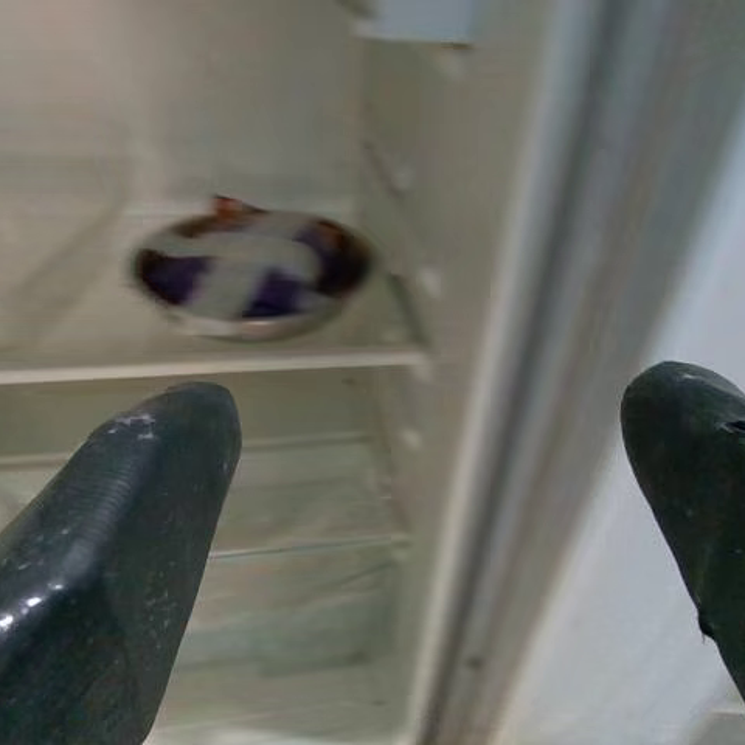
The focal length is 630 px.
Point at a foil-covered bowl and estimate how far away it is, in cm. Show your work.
Location: (252, 272)
Edges: (136, 250), (352, 295)
Apparent size = √((352 - 136)² + (295 - 250)²) = 221 px
True size ≈ 15.1 cm
Depth = focal length × true size / apparent size = 630 × 15.1 / 221 = 43.0 cm
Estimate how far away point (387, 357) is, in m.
0.404
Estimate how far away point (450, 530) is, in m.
0.399
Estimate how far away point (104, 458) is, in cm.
6.8
